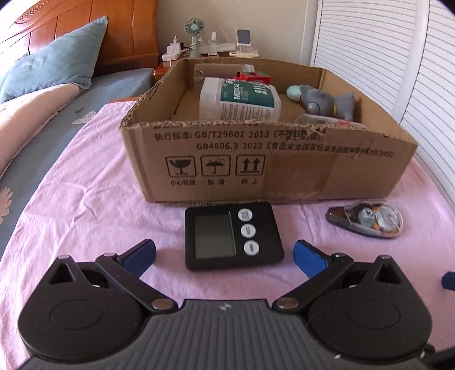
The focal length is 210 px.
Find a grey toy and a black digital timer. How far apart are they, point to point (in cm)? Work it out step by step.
Grey toy: pixel (327, 102), depth ≈ 21.8 cm
Black digital timer: pixel (232, 235), depth ≈ 14.9 cm
Gap across the image ≈ 18.1 cm
Depth gap = 21.8 - 14.9 = 6.9 cm
Total distance = sqrt(gap across the image^2 + depth gap^2) = sqrt(18.1^2 + 6.9^2) = 19.4 cm
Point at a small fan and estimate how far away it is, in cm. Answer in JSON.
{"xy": [195, 37], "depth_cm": 79.5}
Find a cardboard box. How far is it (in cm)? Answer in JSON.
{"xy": [327, 174], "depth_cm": 15.3}
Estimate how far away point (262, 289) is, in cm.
12.9
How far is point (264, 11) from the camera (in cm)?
82.1
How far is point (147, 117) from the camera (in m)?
0.161
